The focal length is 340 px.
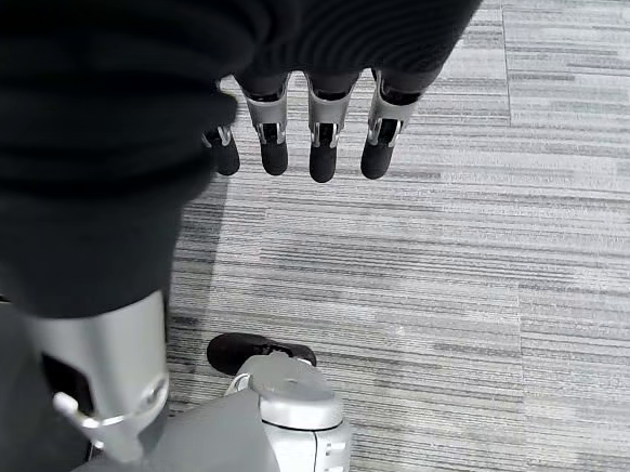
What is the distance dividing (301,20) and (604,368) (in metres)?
0.701

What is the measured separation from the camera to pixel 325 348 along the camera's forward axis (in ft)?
1.870

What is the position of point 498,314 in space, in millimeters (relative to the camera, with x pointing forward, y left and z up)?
(575, -300, -130)

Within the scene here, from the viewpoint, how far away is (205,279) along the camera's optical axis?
0.616 meters

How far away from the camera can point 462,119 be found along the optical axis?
688 millimetres

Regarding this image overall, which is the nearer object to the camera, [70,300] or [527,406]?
[70,300]

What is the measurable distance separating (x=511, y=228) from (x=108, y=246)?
674 mm

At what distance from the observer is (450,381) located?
54.7 centimetres

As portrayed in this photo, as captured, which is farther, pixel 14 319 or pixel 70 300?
pixel 14 319

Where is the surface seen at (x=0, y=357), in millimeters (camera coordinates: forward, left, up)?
(235, 230, -89)

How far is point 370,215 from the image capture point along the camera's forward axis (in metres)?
0.638

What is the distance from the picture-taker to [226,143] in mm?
168

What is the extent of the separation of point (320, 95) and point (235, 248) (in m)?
0.514

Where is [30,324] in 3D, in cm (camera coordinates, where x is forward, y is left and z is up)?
(6.4, 5.6, -1.8)

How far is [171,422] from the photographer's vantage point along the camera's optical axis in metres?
0.187

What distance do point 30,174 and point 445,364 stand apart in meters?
0.605

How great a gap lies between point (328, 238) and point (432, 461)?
15.24 inches

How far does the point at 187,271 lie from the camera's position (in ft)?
2.043

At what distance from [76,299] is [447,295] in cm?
59.7

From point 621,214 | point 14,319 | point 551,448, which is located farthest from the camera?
point 621,214

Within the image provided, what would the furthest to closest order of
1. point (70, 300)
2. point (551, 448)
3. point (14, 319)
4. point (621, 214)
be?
point (621, 214) > point (551, 448) > point (14, 319) > point (70, 300)

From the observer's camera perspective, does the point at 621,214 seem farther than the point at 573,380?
Yes

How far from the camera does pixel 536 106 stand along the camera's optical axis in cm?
68.8
